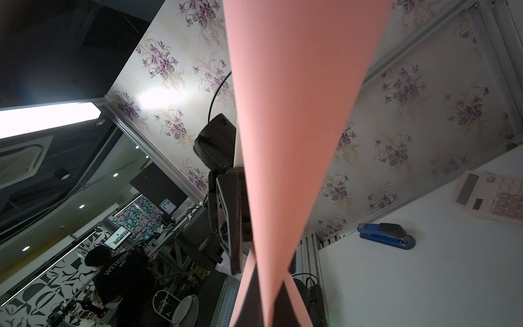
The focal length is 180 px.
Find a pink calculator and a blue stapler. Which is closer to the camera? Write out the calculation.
Pink calculator: at (480, 186), depth ≈ 46.2 cm
Blue stapler: at (389, 234), depth ≈ 52.2 cm
Compare the depths: 46.2 < 52.2
Answer: pink calculator
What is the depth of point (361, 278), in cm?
53.0
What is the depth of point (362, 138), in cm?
63.3
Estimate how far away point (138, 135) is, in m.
0.712
